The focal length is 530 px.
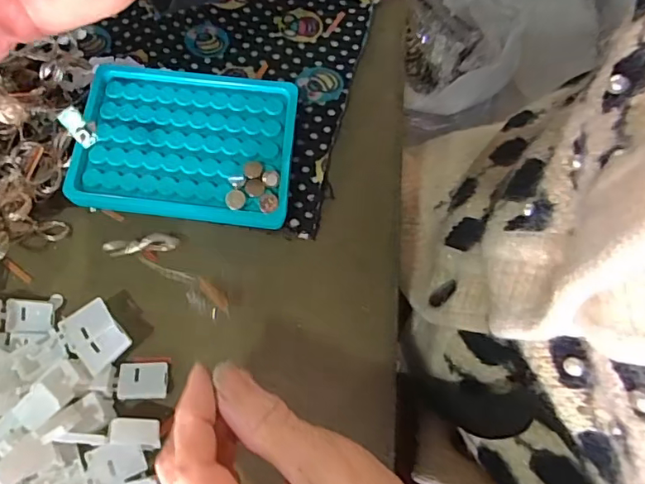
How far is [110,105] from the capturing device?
0.315 metres

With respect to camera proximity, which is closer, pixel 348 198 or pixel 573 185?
pixel 573 185

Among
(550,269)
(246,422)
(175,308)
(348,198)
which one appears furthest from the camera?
(348,198)

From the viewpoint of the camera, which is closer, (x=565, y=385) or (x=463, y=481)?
(x=565, y=385)

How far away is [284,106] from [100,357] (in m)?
0.186

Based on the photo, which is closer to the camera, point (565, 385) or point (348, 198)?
point (565, 385)

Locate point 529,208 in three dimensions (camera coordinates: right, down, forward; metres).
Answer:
(0.098, -0.018, 0.279)

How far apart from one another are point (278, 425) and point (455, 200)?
0.762 feet

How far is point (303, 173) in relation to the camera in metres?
0.339

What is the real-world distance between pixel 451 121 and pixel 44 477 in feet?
3.355

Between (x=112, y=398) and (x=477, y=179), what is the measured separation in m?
0.282

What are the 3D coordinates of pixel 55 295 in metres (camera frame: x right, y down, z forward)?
(-0.161, 0.032, 0.301)

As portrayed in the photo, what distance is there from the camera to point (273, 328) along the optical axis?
1.024 ft

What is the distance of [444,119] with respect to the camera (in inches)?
43.96

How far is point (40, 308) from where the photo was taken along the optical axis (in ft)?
0.948

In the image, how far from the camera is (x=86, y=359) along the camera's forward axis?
10.81 inches

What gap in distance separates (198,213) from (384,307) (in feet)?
0.405

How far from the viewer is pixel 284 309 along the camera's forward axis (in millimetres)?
317

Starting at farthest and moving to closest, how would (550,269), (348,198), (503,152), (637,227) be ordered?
(503,152) → (348,198) → (550,269) → (637,227)

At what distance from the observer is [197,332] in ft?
0.999

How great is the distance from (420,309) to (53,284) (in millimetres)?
236

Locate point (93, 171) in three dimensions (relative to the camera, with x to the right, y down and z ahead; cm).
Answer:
(-13.9, -4.3, 30.0)

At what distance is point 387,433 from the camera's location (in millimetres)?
305
